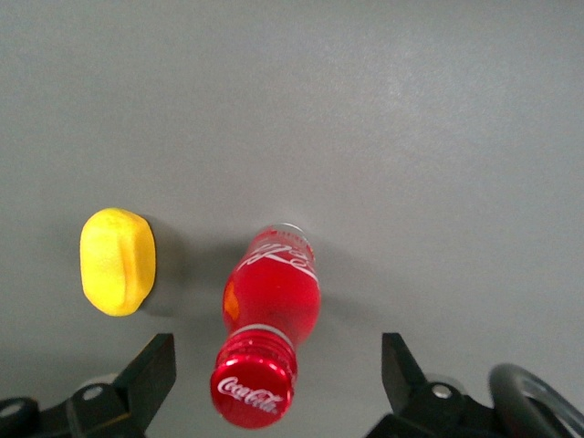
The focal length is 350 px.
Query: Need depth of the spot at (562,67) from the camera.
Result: 0.265m
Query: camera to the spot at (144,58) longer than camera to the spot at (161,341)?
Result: yep
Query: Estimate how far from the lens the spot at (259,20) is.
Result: 0.259m
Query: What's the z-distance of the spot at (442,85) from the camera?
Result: 0.266m
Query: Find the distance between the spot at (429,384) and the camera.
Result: 0.099m
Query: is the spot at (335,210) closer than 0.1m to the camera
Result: nope
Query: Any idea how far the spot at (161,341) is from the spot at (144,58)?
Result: 0.221m
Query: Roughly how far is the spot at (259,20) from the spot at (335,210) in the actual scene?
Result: 0.153m
